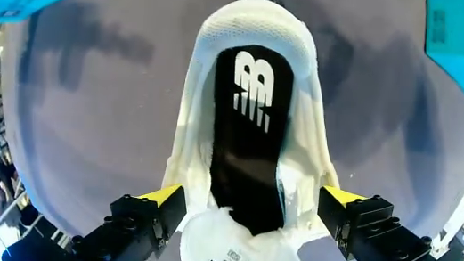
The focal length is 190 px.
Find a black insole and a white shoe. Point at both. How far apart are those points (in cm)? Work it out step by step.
Black insole: at (253, 75), depth ≈ 13.1 cm
White shoe: at (251, 163), depth ≈ 15.0 cm
Gap across the image ≈ 6.7 cm
Depth gap = 15.0 - 13.1 = 1.9 cm
Total distance = √(gap across the image² + depth gap²) = √(6.7² + 1.9²) = 7.0 cm
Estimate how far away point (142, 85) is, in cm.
16.9
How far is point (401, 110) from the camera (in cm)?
18.8
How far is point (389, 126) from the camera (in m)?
0.19
